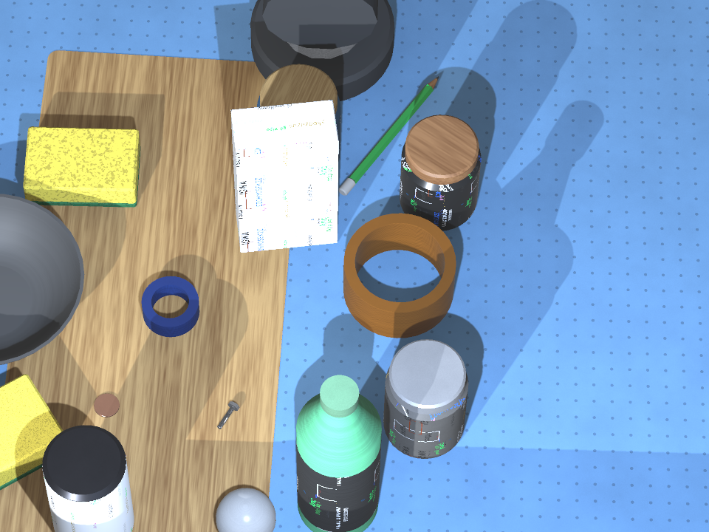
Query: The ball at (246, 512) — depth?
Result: Looks like 7.8 feet.
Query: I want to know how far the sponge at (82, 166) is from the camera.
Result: I'd say 8.4 feet.
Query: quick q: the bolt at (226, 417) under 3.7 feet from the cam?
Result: Nope.
